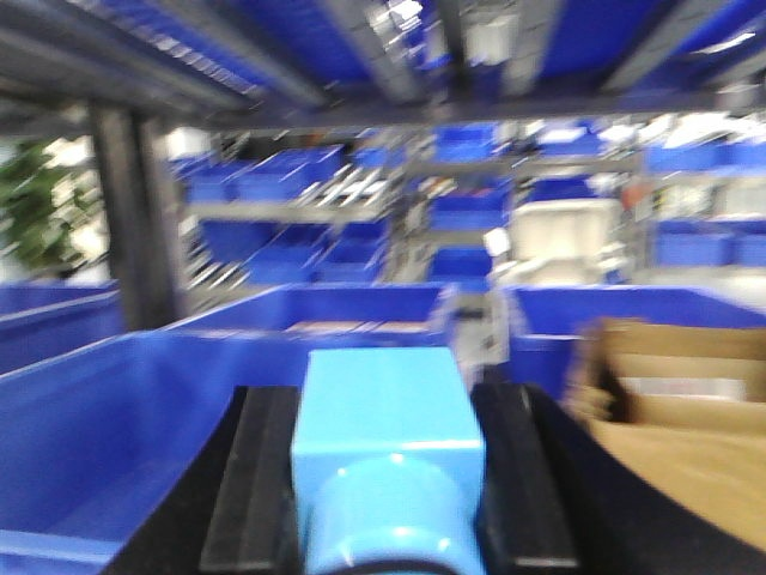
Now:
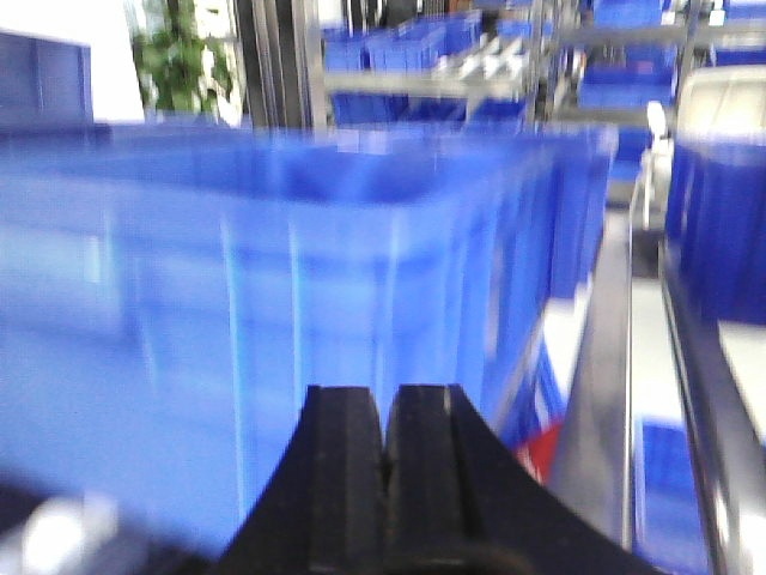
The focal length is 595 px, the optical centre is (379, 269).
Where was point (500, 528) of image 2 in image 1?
on the gripper
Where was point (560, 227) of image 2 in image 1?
hidden
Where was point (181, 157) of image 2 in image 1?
[45, 373]
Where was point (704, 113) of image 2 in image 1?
[531, 238]
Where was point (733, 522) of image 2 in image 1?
out of view
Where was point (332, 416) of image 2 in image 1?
on the gripper
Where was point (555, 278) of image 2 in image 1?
hidden
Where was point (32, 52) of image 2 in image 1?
out of view
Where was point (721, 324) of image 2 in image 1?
hidden
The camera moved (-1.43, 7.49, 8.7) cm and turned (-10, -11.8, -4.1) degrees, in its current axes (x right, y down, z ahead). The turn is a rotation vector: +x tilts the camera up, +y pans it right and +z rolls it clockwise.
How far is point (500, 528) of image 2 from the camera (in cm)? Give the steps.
Match in image 1: it moves with the camera, so can't triangulate
Depth by eye ~ 7.4 cm
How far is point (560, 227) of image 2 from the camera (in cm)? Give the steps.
Match in image 1: hidden, so can't triangulate
Depth by eye ~ 59.5 cm
